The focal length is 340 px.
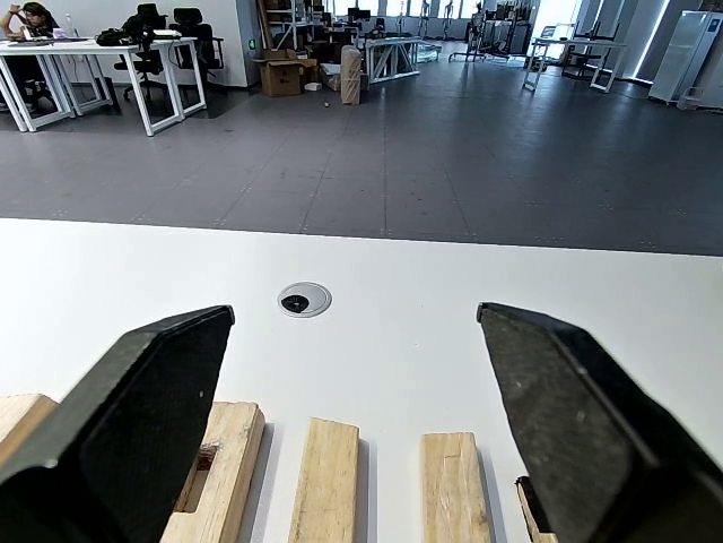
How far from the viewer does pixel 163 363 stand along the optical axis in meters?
0.07

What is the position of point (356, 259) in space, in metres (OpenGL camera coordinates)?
(-0.003, 0.041, -0.427)

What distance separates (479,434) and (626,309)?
0.25 meters

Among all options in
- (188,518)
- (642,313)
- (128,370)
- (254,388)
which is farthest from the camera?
(642,313)

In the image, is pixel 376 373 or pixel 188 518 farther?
pixel 376 373

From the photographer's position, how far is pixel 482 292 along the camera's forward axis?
1.263ft

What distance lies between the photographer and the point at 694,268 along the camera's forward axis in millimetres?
438

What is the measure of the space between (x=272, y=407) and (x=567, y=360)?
243 millimetres

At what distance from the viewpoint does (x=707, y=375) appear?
1.003ft

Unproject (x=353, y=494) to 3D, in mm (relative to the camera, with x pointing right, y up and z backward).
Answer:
(-3, -120, -203)

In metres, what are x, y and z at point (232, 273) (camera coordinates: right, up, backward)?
(-0.148, 0.022, -0.400)

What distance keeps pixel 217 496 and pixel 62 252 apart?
0.40 metres

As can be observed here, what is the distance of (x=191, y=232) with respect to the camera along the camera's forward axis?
1.531ft

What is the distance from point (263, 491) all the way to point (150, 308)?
0.748 ft

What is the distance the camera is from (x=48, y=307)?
34.8 centimetres

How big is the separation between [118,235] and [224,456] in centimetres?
38.1

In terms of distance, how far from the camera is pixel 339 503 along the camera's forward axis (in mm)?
199

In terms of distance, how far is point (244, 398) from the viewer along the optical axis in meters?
0.27

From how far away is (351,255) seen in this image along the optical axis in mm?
436

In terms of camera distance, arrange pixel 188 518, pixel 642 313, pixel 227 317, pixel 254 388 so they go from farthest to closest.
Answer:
pixel 642 313 > pixel 254 388 > pixel 188 518 > pixel 227 317

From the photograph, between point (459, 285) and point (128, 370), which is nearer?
point (128, 370)

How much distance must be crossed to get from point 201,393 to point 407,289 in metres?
0.32

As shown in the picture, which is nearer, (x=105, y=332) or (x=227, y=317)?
(x=227, y=317)
